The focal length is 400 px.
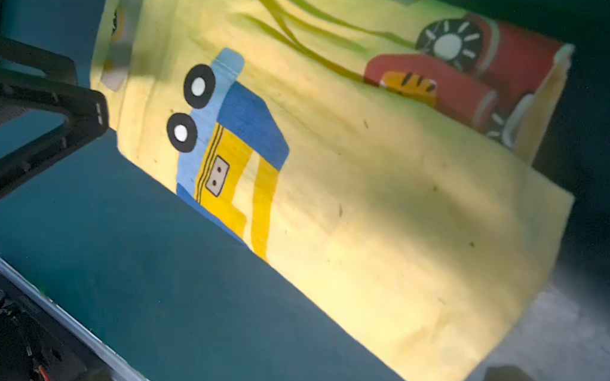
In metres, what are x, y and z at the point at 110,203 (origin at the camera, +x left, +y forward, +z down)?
(0.125, 0.252, 0.007)

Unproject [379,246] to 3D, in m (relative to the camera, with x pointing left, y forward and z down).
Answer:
(-0.024, 0.132, 0.017)

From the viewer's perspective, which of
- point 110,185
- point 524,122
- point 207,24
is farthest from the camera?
point 110,185

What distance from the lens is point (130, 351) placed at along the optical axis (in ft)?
0.880

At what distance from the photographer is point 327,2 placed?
0.140m

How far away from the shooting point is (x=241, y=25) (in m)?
0.157

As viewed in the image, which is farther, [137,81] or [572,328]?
[137,81]

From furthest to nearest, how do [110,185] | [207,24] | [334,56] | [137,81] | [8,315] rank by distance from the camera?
[8,315] → [110,185] → [137,81] → [207,24] → [334,56]

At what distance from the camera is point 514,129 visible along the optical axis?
0.386ft

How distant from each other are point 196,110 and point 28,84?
61 mm

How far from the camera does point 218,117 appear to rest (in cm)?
16.4

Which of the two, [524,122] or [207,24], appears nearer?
[524,122]

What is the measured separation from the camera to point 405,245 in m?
0.128

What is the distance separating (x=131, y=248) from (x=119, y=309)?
4.7cm

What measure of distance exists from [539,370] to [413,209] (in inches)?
2.68

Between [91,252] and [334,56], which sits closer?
[334,56]

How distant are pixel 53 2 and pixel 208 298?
0.204 m

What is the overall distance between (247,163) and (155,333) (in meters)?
0.150

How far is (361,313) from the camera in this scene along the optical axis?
138mm

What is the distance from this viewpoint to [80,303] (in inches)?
11.57

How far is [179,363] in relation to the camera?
0.797ft

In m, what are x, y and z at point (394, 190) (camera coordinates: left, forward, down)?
(-0.029, 0.131, 0.000)

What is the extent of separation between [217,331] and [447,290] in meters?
0.139
